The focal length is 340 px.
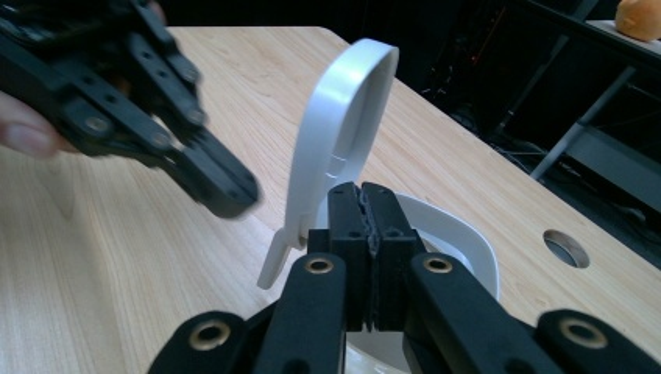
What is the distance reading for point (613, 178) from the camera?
1.377 metres

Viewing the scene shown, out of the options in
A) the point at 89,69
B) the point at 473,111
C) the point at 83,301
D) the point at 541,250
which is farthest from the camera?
the point at 473,111

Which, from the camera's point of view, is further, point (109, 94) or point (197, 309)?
point (197, 309)

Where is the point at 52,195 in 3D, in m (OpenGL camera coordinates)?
(-0.205, -0.007, -0.248)

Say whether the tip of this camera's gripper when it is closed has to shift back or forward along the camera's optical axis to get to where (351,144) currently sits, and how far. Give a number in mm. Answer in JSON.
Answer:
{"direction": "forward", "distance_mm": 64}

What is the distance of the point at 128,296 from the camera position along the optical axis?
21.1 centimetres

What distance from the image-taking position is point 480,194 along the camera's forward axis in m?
0.386

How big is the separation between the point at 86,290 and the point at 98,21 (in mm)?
161

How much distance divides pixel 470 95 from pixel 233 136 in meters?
1.819

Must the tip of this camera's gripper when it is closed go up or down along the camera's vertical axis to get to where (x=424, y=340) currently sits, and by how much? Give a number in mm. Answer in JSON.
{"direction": "down", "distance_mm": 24}

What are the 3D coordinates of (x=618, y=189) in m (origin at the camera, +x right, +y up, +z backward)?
(1.358, -0.013, -1.584)

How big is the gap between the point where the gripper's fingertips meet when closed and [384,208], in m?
0.022

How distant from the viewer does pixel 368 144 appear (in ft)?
0.579

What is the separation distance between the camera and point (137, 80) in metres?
0.151

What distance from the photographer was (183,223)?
0.259 meters

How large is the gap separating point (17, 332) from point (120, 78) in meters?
0.152

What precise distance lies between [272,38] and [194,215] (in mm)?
389

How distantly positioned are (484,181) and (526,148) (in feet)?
5.392

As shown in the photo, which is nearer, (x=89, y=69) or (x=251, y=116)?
(x=89, y=69)

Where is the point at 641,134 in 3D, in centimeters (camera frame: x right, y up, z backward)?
(124.7, 20.8, -134.8)

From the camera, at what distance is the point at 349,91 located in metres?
0.099

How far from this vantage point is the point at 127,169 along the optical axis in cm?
28.4

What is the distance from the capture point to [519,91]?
170.0cm

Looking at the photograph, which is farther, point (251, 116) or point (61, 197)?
point (251, 116)

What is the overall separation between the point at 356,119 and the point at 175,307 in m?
0.162

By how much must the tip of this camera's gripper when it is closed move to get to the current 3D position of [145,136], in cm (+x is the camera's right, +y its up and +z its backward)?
(-8.2, 2.7, -2.3)

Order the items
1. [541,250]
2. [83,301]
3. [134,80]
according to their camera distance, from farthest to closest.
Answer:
[541,250] → [83,301] → [134,80]
